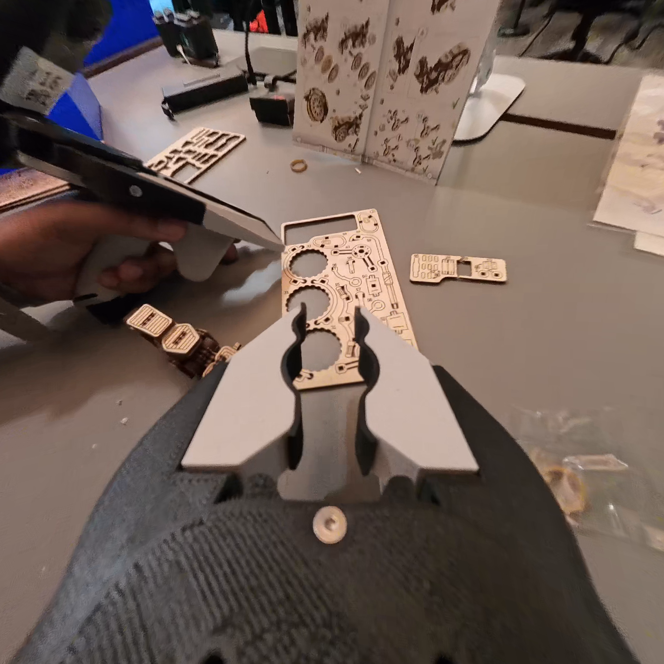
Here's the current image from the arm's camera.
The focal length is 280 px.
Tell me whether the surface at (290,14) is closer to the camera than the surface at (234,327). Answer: no
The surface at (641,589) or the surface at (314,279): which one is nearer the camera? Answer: the surface at (641,589)
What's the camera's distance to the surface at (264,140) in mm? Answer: 359 millimeters
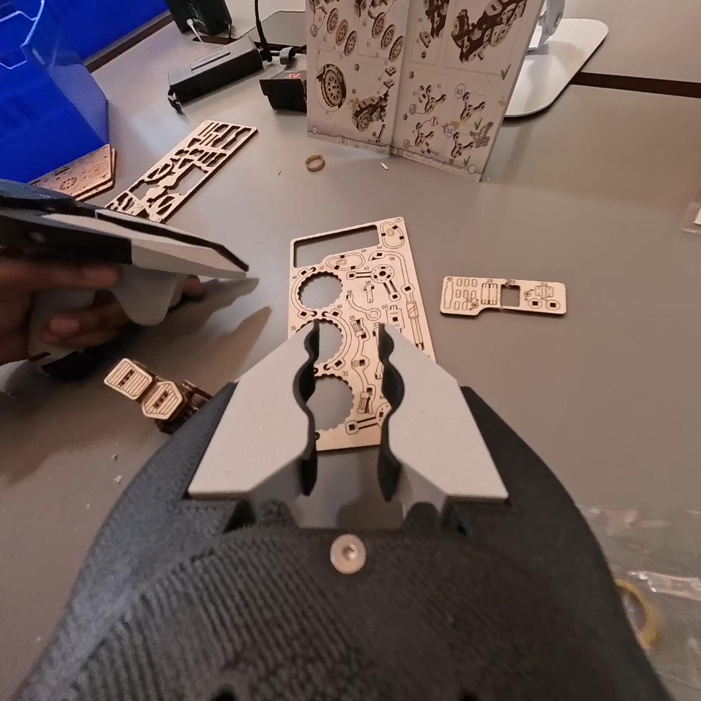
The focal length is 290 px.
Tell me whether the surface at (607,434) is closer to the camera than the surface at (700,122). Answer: yes
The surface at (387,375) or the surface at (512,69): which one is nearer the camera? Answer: the surface at (387,375)
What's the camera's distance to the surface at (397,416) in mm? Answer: 82 millimeters
